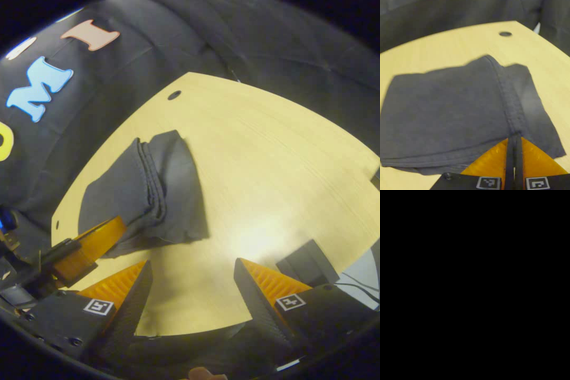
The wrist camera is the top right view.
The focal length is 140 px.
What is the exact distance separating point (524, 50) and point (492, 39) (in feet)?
0.476

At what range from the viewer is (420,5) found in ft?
1.464

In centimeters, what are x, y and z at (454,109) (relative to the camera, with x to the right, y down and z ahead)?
(-4.0, 3.2, 24.7)

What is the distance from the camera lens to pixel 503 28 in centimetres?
53.7

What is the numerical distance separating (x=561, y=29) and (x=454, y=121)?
83.4cm

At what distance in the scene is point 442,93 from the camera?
0.281 metres

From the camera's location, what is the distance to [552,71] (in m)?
0.330

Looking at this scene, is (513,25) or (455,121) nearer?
(455,121)

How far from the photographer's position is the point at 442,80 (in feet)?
1.026

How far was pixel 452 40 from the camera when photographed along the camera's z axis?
51.5 cm

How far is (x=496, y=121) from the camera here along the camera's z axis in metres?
0.215

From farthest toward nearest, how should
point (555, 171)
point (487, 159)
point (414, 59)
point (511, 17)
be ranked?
point (511, 17), point (414, 59), point (487, 159), point (555, 171)

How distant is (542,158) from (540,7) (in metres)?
0.932

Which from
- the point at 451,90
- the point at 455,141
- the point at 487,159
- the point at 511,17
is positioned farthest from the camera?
the point at 511,17

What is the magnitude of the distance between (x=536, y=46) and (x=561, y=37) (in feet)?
1.351

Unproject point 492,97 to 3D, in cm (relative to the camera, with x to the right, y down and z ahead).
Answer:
(3.2, 0.5, 24.5)

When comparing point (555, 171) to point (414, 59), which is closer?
point (555, 171)

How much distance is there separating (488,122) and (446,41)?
457 millimetres

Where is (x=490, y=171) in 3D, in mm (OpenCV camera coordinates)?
(6, 60, 77)

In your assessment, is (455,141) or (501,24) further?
(501,24)

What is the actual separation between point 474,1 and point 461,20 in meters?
0.126

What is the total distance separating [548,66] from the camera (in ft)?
1.128

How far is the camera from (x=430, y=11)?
0.488 meters
